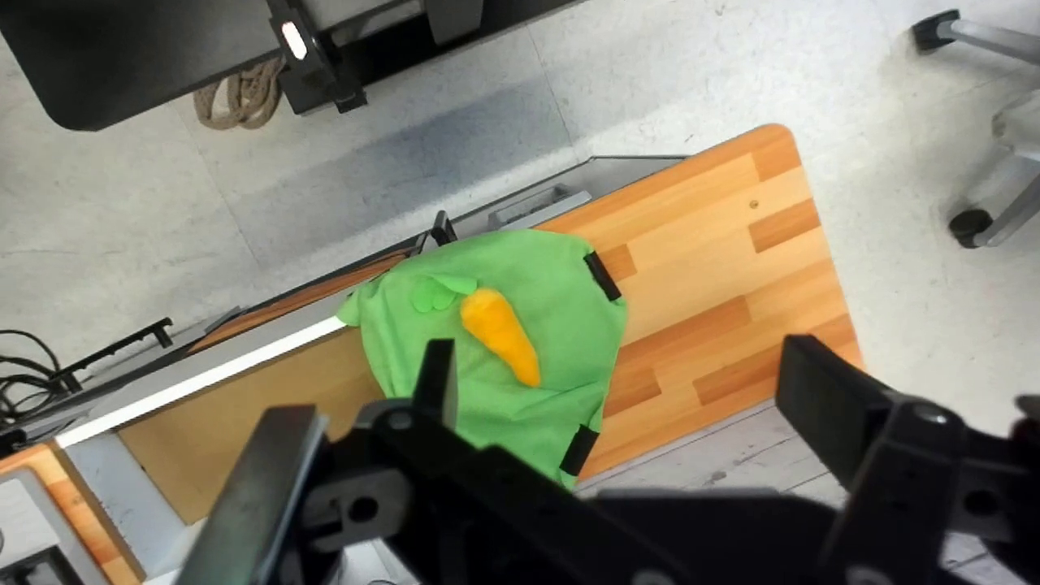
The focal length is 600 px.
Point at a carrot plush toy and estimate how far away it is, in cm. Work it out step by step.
Pixel: (500, 335)
Edge pixels: (467, 295), (539, 367)
Size in the image = sqrt((539 - 467)**2 + (367 - 295)**2) = 102 px
Physical size ~ 9.4 cm
Distance from the camera = focal length * physical size / size in the image = 600 * 9.4 / 102 = 55.3 cm
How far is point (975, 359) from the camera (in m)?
1.24
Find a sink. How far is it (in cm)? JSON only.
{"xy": [220, 423], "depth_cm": 64.6}
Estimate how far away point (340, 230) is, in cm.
110.0
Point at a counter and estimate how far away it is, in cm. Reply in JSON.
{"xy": [715, 277], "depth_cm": 55.4}
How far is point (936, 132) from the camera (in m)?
1.12
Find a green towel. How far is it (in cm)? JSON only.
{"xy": [561, 279], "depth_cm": 54.1}
